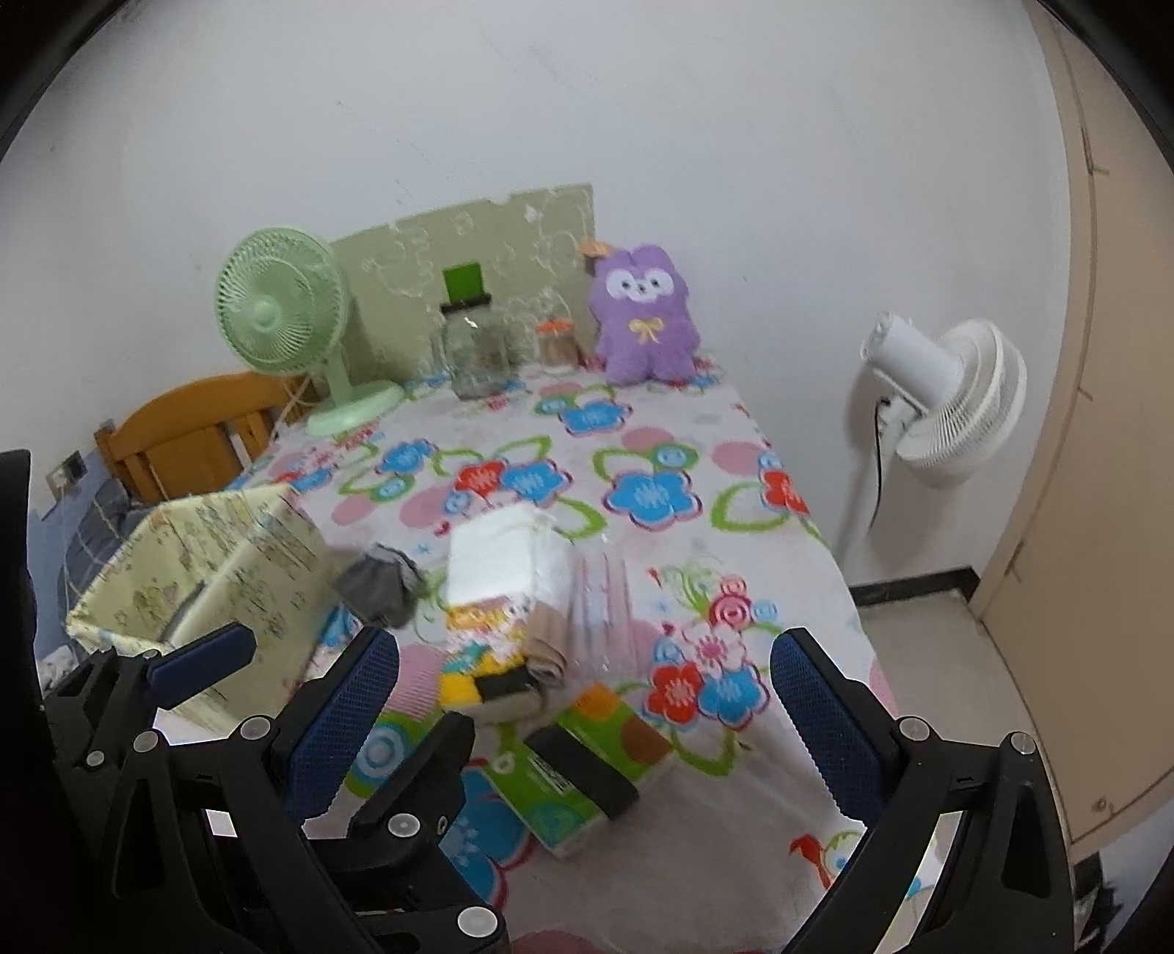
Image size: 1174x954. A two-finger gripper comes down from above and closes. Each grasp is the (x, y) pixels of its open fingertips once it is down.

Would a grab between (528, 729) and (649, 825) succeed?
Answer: Yes

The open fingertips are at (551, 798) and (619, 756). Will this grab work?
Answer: No

